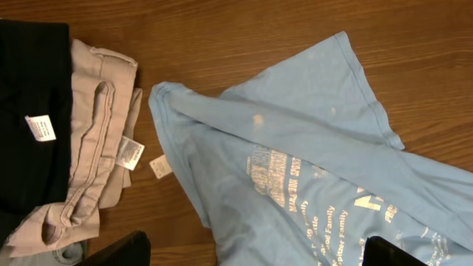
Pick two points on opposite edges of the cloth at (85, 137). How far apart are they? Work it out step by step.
Actual size ≈ 24.6 cm
Opposite edges: (49, 249), (113, 51)
Size in pixels = √((113 − 49)² + (249 − 51)²) = 208 px
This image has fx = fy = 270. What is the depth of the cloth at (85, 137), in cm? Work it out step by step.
Distance from the camera = focal length × actual size / size in pixels = 270 × 24.6 / 208 = 31.9 cm
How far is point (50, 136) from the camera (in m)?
0.276
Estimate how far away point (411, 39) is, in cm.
40.7
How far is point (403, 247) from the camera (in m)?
0.395
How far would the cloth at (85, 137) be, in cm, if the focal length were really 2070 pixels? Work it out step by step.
Distance from the camera = focal length × actual size / size in pixels = 2070 × 24.6 / 208 = 244.8 cm
